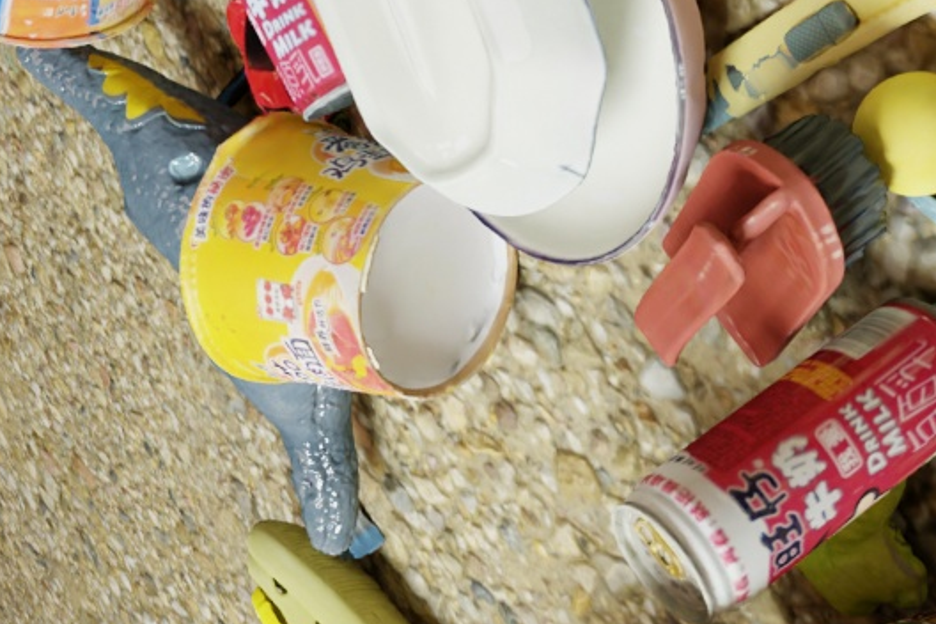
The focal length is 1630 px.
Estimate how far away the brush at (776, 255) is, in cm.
56.7
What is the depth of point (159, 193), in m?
0.867
